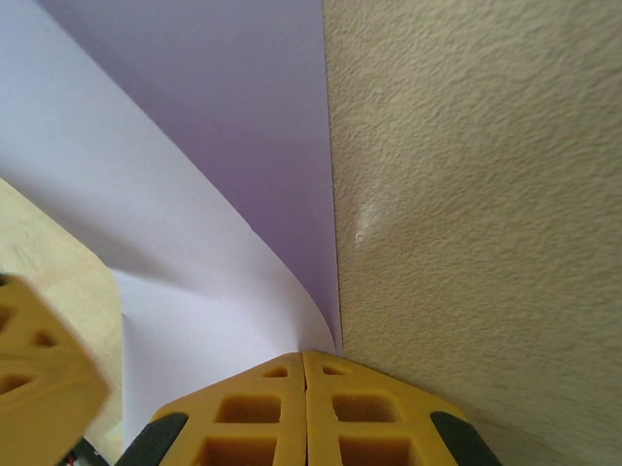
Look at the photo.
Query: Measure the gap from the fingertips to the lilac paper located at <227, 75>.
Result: The lilac paper located at <227, 75> lies roughly 6.8 centimetres from the fingertips.
